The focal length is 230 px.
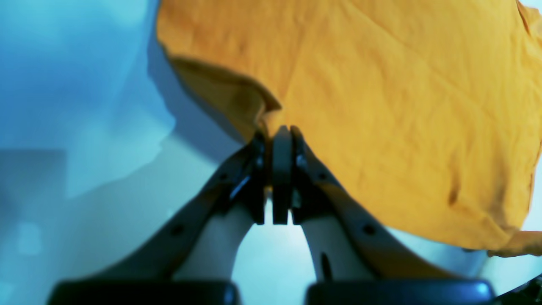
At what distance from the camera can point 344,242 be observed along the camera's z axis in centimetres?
6.3

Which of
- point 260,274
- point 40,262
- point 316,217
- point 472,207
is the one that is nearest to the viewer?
point 316,217

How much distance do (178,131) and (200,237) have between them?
0.107 m

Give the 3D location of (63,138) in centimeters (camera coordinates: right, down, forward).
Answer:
(-12.0, -0.9, 12.9)

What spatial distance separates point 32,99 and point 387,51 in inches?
9.96

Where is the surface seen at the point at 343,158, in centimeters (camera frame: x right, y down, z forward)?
(5.7, 0.3, 19.4)

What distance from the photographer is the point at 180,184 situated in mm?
155

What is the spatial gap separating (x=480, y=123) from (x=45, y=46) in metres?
0.380

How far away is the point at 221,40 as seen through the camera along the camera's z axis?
0.154 meters

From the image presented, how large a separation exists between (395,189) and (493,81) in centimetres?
19.7

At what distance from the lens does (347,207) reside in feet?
0.232

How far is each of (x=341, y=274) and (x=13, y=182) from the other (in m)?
0.174

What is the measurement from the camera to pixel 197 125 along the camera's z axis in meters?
0.155

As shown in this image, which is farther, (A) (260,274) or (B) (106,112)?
(A) (260,274)

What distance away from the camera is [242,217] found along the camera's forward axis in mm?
93

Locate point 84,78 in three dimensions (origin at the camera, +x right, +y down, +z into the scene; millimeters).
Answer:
(-109, -44, 130)

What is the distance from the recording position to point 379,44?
0.200 meters

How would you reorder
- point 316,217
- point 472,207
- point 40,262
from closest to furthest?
point 316,217
point 40,262
point 472,207

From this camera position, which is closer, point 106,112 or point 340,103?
point 106,112

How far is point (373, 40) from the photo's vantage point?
0.648 ft

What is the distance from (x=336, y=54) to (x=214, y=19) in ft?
0.314

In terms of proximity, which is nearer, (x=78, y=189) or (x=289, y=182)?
(x=289, y=182)

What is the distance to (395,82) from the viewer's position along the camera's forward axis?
0.685 feet
